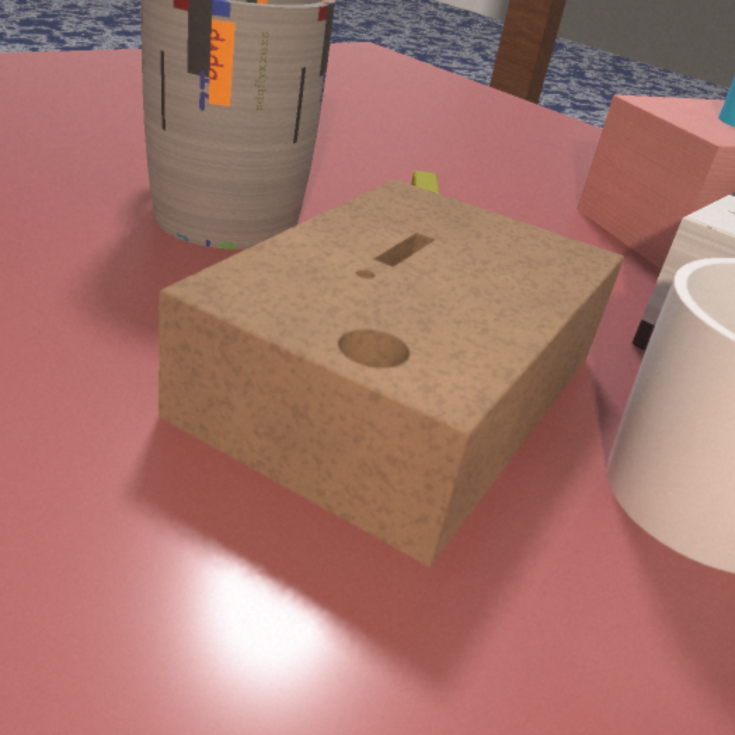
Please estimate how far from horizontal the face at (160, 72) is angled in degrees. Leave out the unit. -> 89
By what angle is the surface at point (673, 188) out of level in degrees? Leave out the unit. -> 90
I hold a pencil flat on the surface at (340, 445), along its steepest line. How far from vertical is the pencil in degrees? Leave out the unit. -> 0
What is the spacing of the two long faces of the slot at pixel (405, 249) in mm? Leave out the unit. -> 8
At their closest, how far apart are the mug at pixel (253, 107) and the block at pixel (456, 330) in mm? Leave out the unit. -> 44
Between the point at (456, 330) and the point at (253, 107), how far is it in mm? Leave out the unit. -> 143
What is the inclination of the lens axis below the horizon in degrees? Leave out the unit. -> 33
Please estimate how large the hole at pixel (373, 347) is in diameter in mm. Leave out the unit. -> 19
